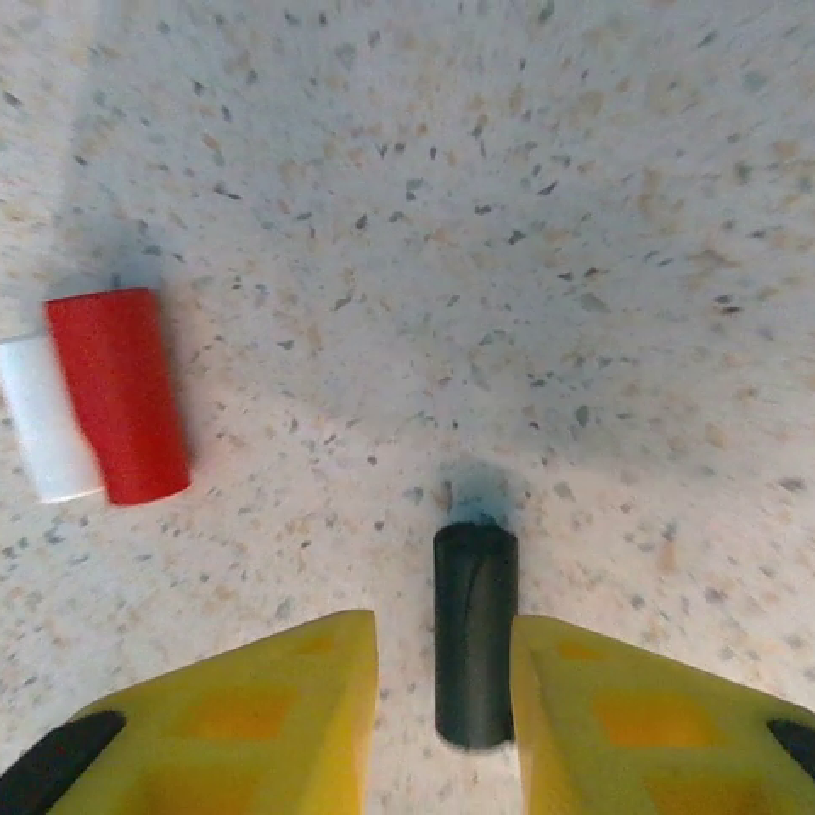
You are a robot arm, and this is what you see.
If the goal is clearance from the red pen cap at <119, 394>, is the correct sideways move for the gripper right or left?
right
In camera-relative terms, what left/right, up/down and forward/back movement carries the red pen cap at <119, 394> to the position of the black pen cap at <476, 629>? (in centimeters)
right 6.2 cm, down 4.0 cm, back 0.1 cm
